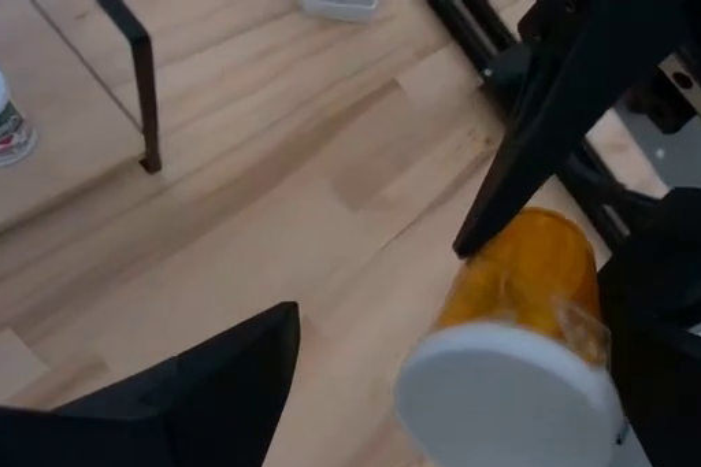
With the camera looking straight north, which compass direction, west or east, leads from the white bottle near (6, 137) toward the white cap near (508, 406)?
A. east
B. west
A
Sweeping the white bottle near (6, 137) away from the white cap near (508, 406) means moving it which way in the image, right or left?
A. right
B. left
B
